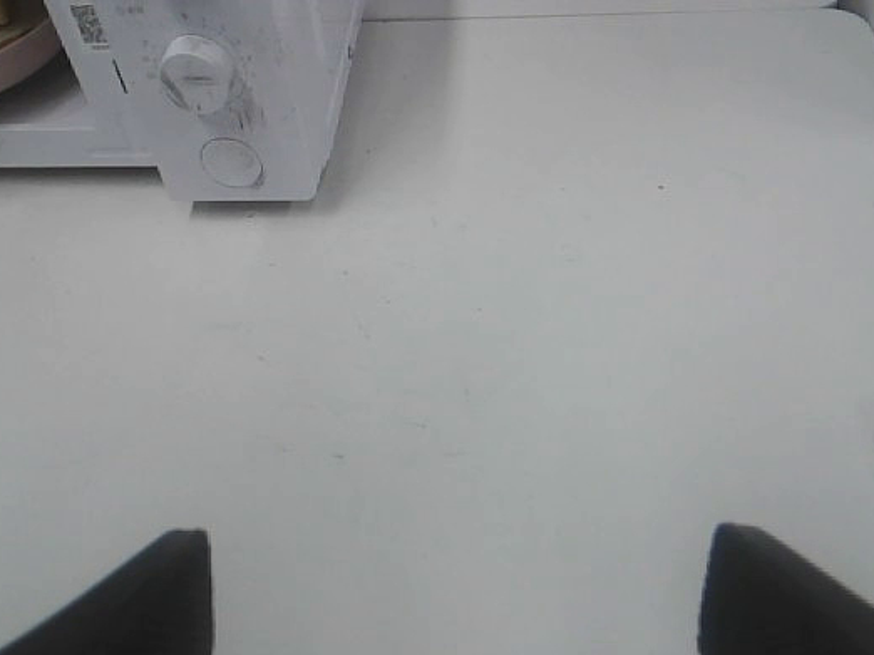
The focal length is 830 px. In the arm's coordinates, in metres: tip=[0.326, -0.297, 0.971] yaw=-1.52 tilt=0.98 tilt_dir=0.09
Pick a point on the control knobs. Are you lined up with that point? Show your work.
Control knobs: pixel (195, 71)
Going straight down, the gripper lands: below the image
Offset right in the image ≈ -0.140 m
Offset up in the image ≈ 0.336 m
Image right, in the arm's axes = (cos(yaw), sin(yaw)) = (cos(-1.52), sin(-1.52)) = (0.051, -0.999)
Image up, in the arm's axes = (-sin(yaw), cos(yaw)) = (0.999, 0.051)
Move = offset right × image right + offset up × image up = -0.140 × (0.051, -0.999) + 0.336 × (0.999, 0.051) = (0.329, 0.157) m
Goal = tip + move = (0.326, -0.297) + (0.329, 0.157) = (0.655, -0.140) m
Distance to move = √(0.329² + 0.157²) = 0.365 m
Lined up (within 0.02 m)? 0.365 ≥ 0.02, so no
